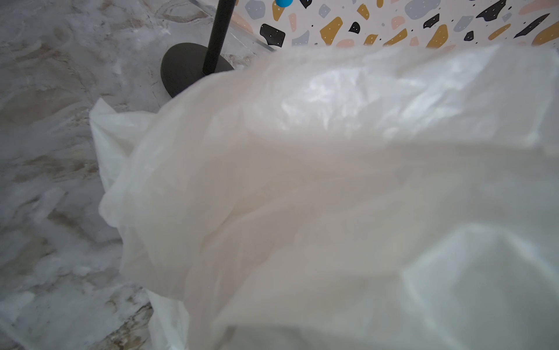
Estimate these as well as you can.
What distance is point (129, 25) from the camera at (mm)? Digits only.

265

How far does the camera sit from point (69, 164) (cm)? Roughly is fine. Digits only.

19

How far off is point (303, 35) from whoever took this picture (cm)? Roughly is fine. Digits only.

43

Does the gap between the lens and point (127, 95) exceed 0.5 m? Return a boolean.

False

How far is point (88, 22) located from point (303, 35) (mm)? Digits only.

369

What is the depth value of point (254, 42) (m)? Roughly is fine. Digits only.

0.40

